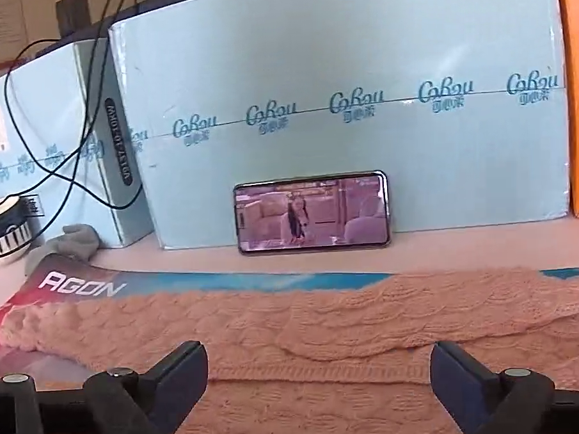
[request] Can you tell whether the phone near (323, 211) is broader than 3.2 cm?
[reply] yes
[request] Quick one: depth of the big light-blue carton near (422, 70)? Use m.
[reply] Somewhere near 0.435 m.
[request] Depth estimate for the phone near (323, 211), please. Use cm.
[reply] The camera is 48.8 cm from the phone near (323, 211).
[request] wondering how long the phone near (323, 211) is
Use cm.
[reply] 16.4 cm end to end.
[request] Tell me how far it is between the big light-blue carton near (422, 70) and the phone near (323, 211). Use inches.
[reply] It's about 6.8 in.
